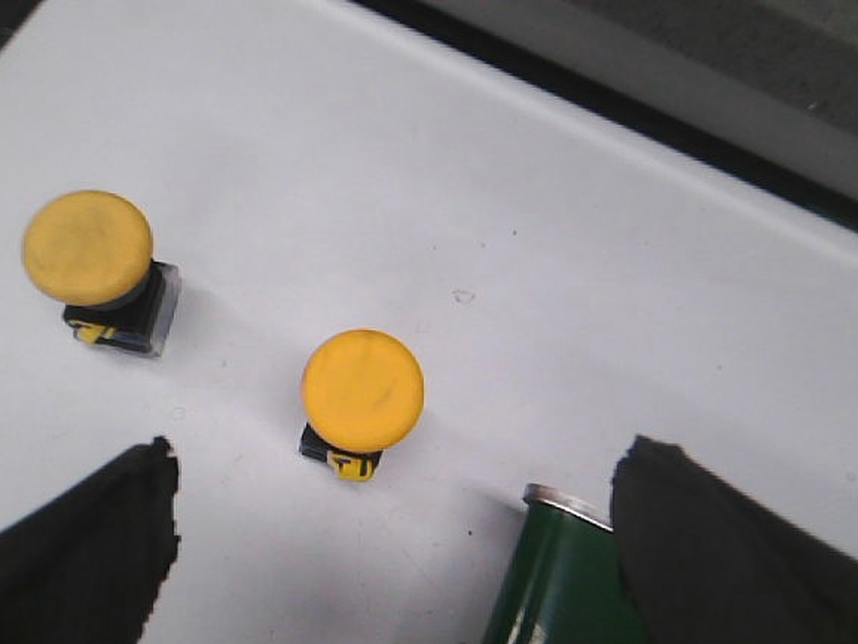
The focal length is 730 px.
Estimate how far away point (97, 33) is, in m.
0.33
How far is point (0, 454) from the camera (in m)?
0.27
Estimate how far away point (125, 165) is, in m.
0.32
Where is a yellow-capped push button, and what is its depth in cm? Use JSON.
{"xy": [88, 241], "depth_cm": 22.5}
